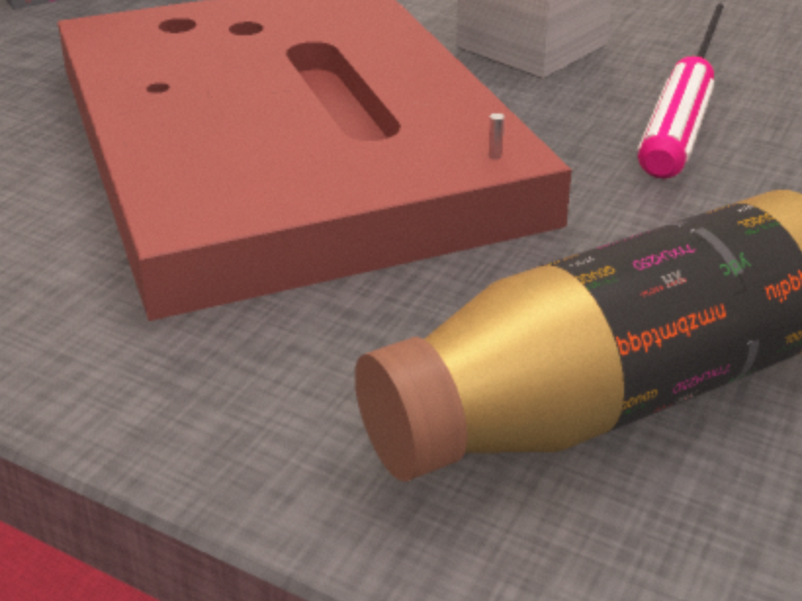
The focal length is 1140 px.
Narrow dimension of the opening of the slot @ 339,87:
2.0 cm
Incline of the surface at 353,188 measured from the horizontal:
0 deg
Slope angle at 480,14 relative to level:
90 deg
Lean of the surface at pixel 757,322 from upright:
20 deg
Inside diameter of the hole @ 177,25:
1.5 cm
